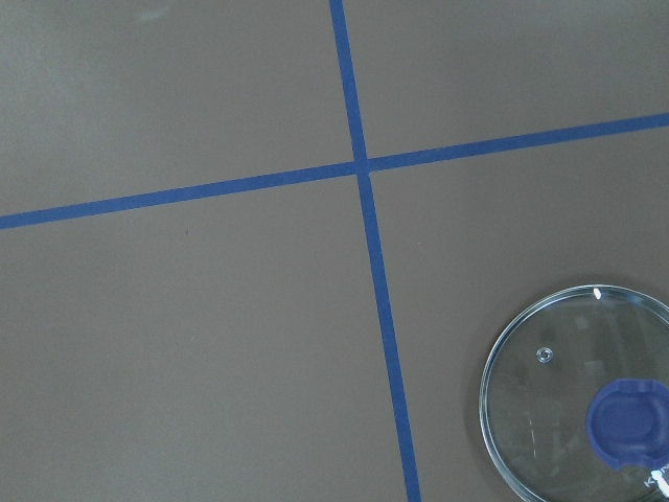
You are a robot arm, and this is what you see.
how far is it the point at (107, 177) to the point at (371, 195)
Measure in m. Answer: 0.204m or so.
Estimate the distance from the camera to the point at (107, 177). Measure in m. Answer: It's about 0.374m away.
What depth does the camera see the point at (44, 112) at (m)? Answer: Looks like 0.377m.
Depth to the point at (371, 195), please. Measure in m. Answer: Its depth is about 0.369m.
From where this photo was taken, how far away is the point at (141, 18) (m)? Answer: Close to 0.378m.
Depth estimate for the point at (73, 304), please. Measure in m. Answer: About 0.371m.
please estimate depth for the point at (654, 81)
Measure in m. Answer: 0.367m, roughly.
